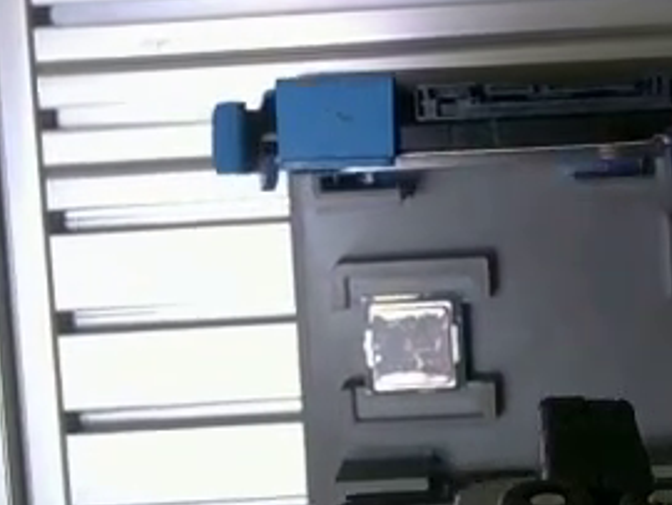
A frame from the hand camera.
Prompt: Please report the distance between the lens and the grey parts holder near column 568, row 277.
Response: 36.6 cm

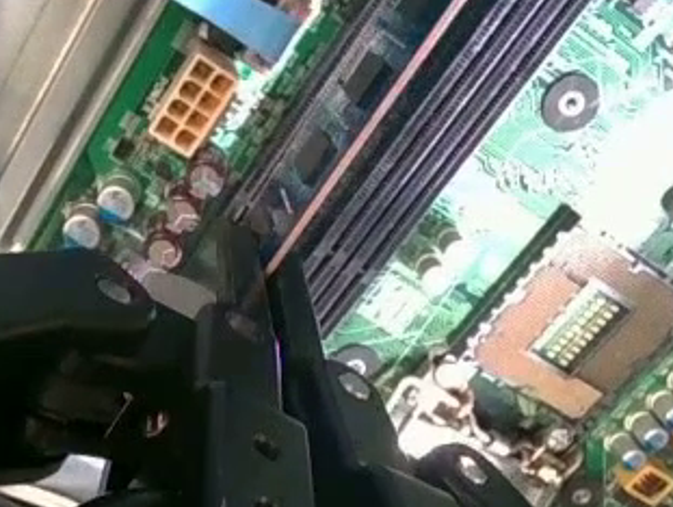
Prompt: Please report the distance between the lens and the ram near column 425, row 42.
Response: 16.9 cm

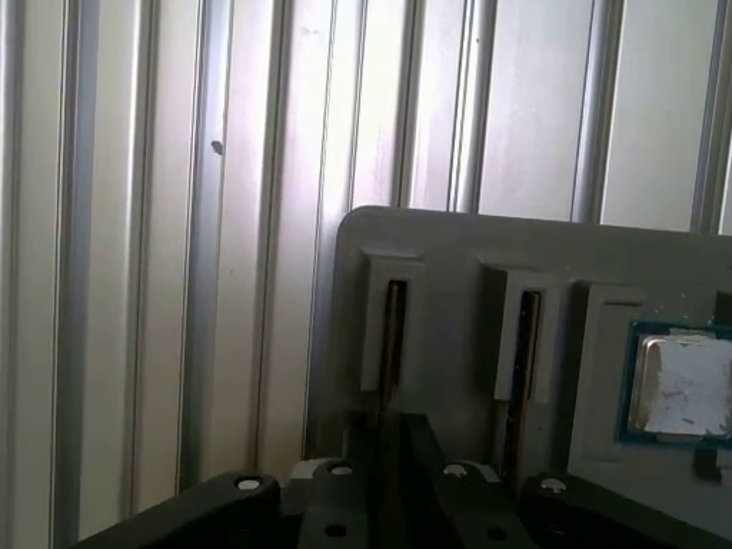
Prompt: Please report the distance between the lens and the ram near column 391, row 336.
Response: 15.1 cm

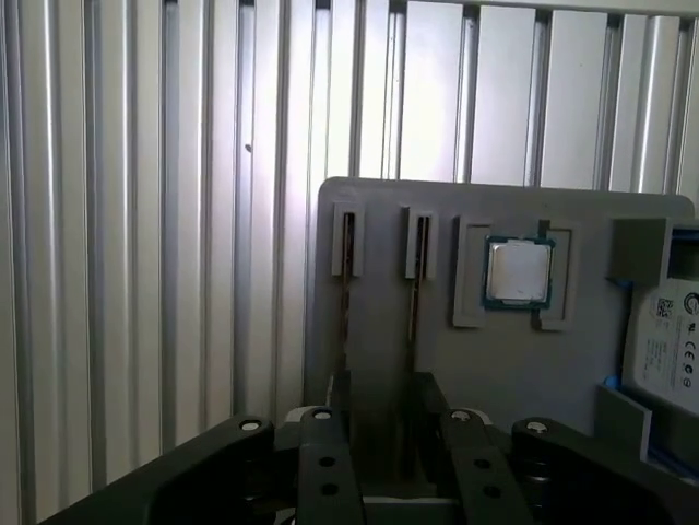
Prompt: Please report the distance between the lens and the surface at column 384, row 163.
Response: 23.2 cm

